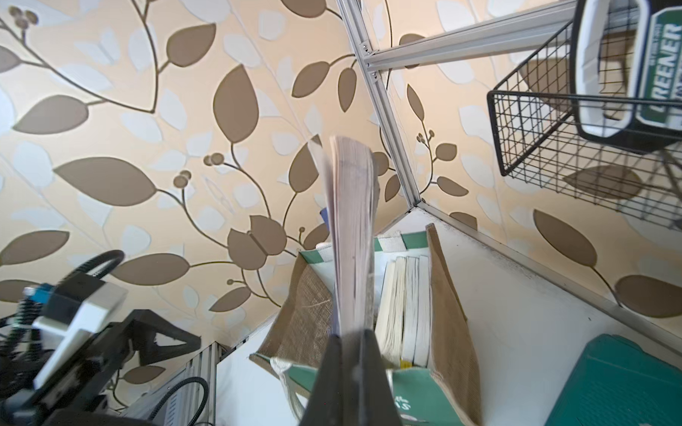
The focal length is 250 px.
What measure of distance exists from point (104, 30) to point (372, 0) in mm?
514

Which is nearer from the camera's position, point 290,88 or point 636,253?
point 636,253

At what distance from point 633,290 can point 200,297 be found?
893mm

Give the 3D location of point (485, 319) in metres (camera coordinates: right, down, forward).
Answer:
(0.273, 0.186, 0.478)

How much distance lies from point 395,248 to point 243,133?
440mm

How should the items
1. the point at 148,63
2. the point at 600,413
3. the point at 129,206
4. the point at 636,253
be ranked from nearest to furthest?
1. the point at 600,413
2. the point at 636,253
3. the point at 148,63
4. the point at 129,206

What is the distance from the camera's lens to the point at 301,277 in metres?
0.445

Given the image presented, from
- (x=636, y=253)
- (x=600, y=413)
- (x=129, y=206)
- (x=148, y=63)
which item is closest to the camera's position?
(x=600, y=413)

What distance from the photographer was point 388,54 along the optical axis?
1.739 ft

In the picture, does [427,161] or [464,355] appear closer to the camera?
[464,355]

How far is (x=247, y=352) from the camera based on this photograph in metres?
0.689

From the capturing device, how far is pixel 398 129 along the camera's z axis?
2.321 feet

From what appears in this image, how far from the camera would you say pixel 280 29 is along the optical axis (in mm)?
554

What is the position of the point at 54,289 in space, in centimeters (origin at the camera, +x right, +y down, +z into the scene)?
(-25.9, 6.4, 23.4)

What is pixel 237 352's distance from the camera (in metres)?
0.705

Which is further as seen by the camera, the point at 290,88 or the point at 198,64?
the point at 290,88

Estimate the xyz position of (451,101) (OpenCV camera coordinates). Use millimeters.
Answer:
(215, -202, 481)

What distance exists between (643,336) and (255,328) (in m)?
0.847

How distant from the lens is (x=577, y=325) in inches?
16.02

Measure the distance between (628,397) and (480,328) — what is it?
0.192m

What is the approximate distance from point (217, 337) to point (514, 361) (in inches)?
29.33

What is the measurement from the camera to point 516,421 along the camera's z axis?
0.365 metres

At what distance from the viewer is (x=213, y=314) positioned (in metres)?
0.733
